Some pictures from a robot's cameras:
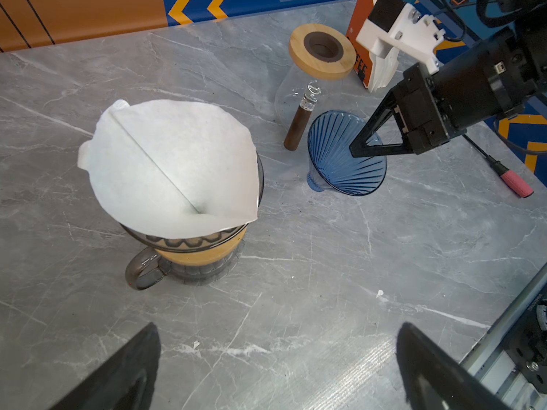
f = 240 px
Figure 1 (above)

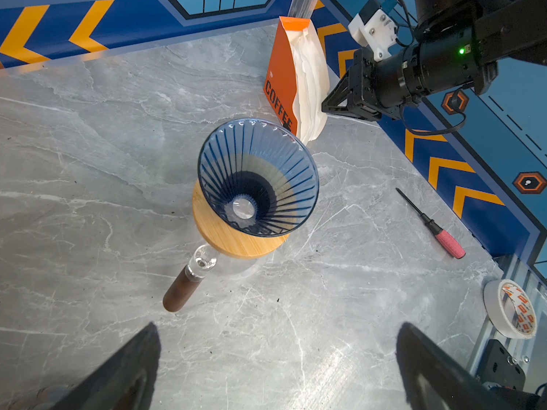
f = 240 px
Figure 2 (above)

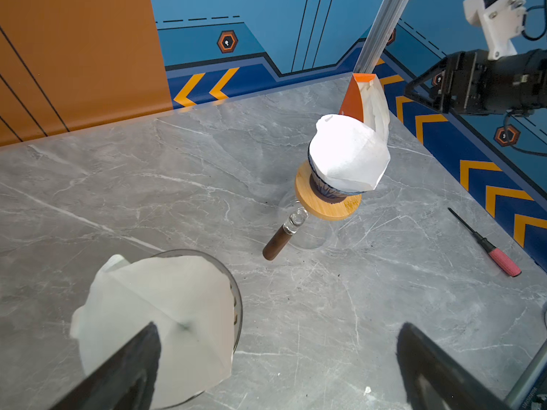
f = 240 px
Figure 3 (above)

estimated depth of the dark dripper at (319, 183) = 30.5 centimeters
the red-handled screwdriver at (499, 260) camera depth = 47.5 centimeters
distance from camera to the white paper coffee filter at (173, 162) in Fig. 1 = 20.1 centimeters
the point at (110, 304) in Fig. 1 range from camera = 28.9 centimeters
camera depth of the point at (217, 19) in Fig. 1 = 53.9 centimeters
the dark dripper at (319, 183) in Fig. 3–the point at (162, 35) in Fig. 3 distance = 39.6 centimeters
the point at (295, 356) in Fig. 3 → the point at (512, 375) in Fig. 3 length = 35.7 centimeters
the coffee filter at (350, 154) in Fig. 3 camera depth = 30.1 centimeters
